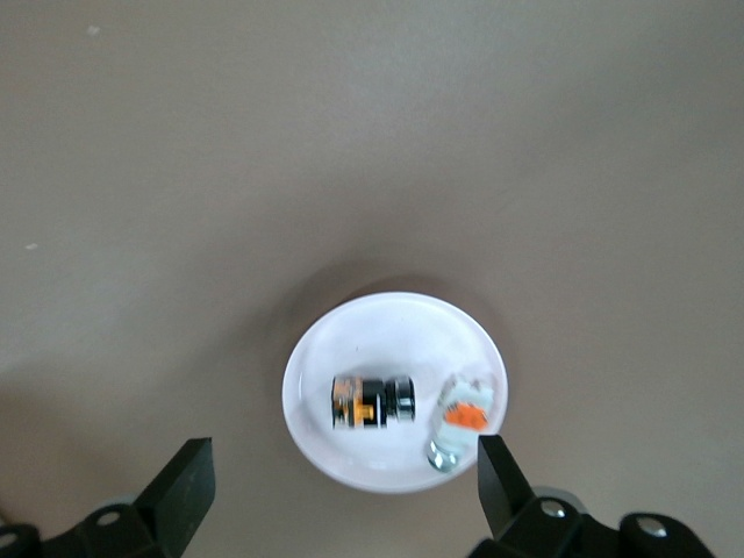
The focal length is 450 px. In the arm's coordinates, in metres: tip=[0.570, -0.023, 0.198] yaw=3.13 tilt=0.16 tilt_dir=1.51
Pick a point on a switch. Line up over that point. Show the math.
Switch: at (465, 413)
Spot straight below the gripper: (360, 285)
Gap right in the picture ≈ 0.084 m
Gap up in the picture ≈ -0.101 m
Picture right, in the arm's axes = (cos(yaw), sin(yaw)) = (cos(3.13), sin(3.13)) = (-1.000, 0.012)
Picture up, in the arm's axes = (-sin(yaw), cos(yaw)) = (-0.012, -1.000)
Move = gap right × picture right + gap up × picture up = 0.084 × (-1.000, 0.012) + (-0.101) × (-0.012, -1.000) = (-0.083, 0.102) m
Goal = tip + move = (0.570, -0.023) + (-0.083, 0.102) = (0.487, 0.079) m
Length of the move = √((-0.083)² + 0.102²) = 0.132 m
Lined up before the move (within 0.02 m)? 0.132 ≥ 0.02, so no
